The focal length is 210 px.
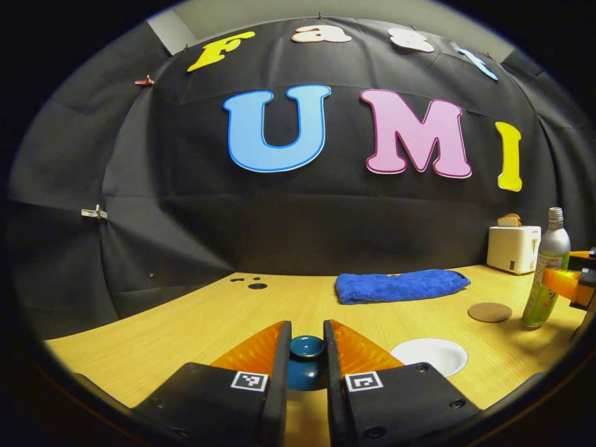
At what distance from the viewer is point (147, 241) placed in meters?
0.550

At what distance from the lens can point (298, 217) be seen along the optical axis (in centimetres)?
60.0

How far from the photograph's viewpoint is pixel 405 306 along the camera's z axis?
1.186ft

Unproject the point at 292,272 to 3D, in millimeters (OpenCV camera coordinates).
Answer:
(-17, 181, 649)

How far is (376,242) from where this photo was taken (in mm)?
579

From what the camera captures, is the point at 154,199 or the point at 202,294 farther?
the point at 154,199

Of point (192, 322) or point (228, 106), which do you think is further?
point (228, 106)

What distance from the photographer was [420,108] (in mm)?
472

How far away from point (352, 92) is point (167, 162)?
0.678 m

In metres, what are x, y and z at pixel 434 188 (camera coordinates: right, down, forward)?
(0.414, -0.125, 0.516)

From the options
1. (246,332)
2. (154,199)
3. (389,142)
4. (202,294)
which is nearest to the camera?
(246,332)

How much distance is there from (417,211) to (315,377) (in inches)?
23.28

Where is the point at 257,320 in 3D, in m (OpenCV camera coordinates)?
(-0.078, 0.203, 0.337)

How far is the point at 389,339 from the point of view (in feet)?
0.802

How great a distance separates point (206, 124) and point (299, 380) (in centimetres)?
75.4

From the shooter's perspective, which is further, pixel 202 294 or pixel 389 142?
pixel 389 142

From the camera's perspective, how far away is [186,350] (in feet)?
0.662

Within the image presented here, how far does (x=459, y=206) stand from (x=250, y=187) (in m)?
0.670

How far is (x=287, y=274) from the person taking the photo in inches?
26.40

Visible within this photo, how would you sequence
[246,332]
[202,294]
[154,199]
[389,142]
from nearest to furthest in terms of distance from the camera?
1. [246,332]
2. [202,294]
3. [389,142]
4. [154,199]

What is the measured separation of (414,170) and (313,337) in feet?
1.921

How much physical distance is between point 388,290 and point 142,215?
2.573 ft

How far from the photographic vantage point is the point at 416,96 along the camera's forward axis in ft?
1.527
